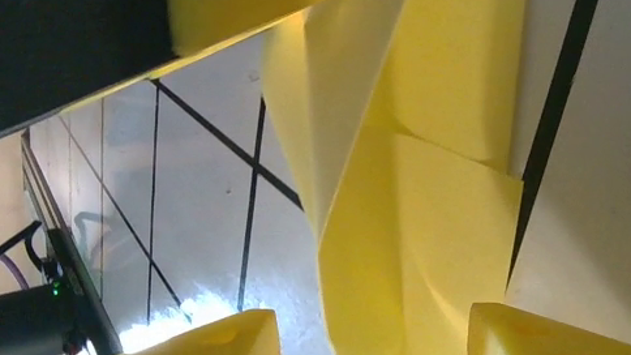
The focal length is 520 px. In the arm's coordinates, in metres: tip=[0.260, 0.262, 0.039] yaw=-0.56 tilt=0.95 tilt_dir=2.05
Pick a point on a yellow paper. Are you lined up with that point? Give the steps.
Yellow paper: at (390, 90)
Where the gripper would land if lowered straight down: (471, 297)
Error right in the image ≈ -0.020 m
Error up in the image ≈ 0.045 m
Image right, in the arm's axes = (cos(yaw), sin(yaw)) = (cos(-0.56), sin(-0.56)) = (0.847, -0.531)
Image up, in the arm's axes = (-sin(yaw), cos(yaw)) = (0.531, 0.847)
Move = error right × image right + error up × image up = -0.020 × (0.847, -0.531) + 0.045 × (0.531, 0.847) = (0.007, 0.049) m
Goal = tip + move = (0.260, 0.262) + (0.007, 0.049) = (0.267, 0.311) m
Distance to move = √(0.007² + 0.049²) = 0.049 m
Lined up (within 0.02 m)? 0.049 ≥ 0.02, so no
